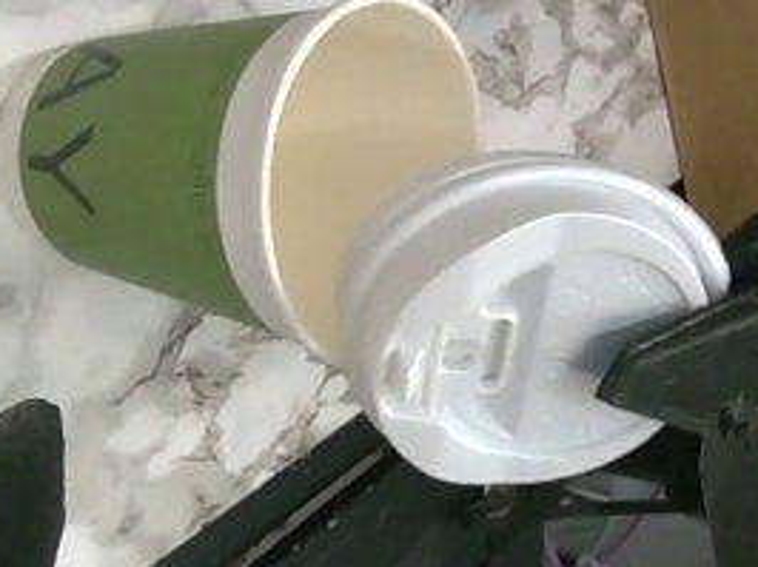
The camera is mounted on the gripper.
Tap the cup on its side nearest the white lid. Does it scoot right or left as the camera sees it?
left
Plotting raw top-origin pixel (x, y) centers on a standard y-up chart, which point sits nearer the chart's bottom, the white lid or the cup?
the cup
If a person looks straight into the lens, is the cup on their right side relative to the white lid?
yes
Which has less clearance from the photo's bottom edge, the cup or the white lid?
the white lid
